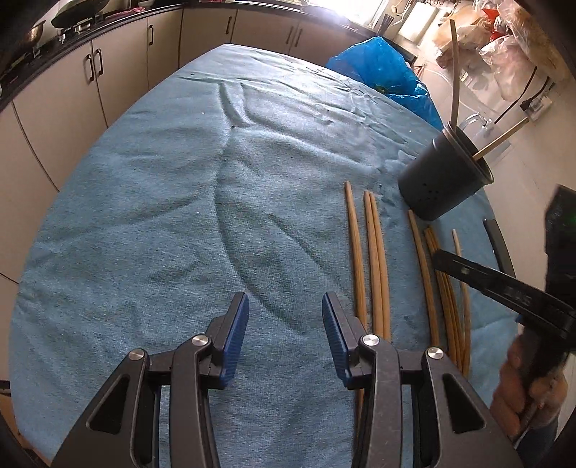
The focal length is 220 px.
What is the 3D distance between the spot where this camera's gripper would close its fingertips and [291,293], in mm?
15

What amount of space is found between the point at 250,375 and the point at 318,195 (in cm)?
15.1

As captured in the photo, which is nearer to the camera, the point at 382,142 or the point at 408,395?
the point at 408,395

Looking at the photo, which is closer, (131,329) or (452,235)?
(131,329)

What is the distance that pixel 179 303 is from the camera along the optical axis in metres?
0.12

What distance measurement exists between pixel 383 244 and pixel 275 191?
0.11 meters

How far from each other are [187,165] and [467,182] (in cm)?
26.6

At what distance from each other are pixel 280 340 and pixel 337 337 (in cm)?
5.6

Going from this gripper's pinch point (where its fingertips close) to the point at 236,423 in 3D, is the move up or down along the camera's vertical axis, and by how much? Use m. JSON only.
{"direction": "down", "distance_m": 0.074}

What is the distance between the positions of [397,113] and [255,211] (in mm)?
412

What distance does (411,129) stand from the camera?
0.35 metres

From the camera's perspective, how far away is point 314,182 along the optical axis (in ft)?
0.64

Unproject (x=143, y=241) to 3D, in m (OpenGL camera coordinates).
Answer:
(-0.097, -0.001, -0.128)

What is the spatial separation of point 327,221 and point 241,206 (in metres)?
0.07

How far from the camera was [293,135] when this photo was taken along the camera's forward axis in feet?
0.72

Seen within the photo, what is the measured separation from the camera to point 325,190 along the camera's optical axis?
0.20 meters

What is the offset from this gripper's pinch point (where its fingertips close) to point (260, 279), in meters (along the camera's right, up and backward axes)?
(-0.017, 0.009, -0.013)

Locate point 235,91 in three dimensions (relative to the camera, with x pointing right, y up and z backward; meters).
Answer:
(-0.065, 0.193, -0.234)

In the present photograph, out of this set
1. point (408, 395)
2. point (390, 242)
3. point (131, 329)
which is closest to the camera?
point (131, 329)

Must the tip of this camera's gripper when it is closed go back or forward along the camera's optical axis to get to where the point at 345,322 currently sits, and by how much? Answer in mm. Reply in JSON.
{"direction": "back", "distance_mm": 39}

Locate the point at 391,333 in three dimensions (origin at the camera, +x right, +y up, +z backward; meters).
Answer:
(0.085, -0.075, -0.153)

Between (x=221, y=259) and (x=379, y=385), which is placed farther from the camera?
(x=221, y=259)

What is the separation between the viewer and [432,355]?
6.2 cm

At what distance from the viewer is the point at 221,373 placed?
65 mm

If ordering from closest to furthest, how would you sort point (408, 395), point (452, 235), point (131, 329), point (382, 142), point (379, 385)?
point (379, 385)
point (131, 329)
point (408, 395)
point (452, 235)
point (382, 142)

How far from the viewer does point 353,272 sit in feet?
0.55

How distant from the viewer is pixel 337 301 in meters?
0.11
